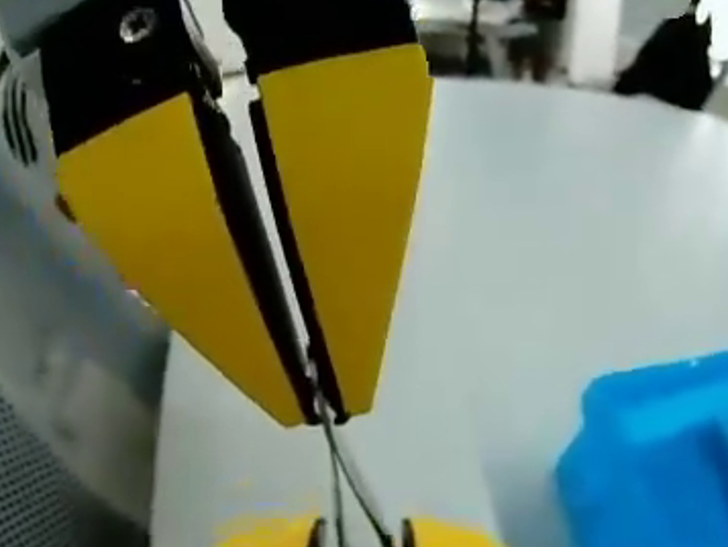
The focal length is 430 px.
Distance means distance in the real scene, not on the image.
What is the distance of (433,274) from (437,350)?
0.205ft

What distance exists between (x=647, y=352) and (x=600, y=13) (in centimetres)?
411.7

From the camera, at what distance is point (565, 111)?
1.876ft

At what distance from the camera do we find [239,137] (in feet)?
1.513

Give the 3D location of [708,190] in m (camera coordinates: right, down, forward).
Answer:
(0.425, -0.112, 0.403)

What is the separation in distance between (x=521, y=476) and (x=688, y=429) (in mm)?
97

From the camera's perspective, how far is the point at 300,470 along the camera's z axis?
0.167 metres

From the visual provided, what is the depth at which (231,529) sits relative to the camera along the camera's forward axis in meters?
0.145

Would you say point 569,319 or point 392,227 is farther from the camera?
point 569,319

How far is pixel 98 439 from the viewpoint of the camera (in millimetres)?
170

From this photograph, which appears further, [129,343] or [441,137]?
[441,137]

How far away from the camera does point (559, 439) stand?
175mm

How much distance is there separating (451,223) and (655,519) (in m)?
0.248

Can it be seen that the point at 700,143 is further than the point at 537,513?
Yes

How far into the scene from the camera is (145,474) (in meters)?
0.179

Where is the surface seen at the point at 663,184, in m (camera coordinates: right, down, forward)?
(0.340, -0.108, 0.399)

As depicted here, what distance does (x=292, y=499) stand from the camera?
0.515 ft

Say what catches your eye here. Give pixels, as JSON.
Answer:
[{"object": "thin metal tweezers", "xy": [349, 499]}]
